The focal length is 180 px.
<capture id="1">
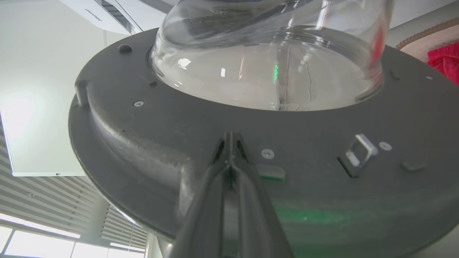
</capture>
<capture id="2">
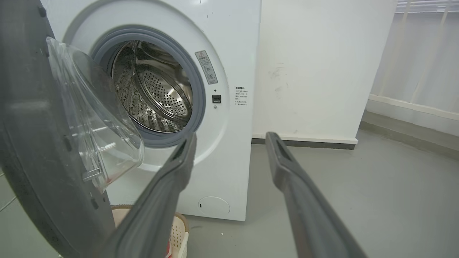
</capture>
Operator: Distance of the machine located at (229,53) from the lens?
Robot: 40 cm
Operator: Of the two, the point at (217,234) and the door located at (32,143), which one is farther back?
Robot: the point at (217,234)
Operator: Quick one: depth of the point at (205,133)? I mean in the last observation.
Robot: 52 cm
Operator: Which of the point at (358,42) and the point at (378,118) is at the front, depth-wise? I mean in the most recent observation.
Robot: the point at (358,42)
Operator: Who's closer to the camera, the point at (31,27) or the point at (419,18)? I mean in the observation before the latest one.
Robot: the point at (419,18)
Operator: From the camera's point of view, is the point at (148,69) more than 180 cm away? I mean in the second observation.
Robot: no
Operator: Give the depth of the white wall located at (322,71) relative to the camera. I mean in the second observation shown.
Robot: 95 cm
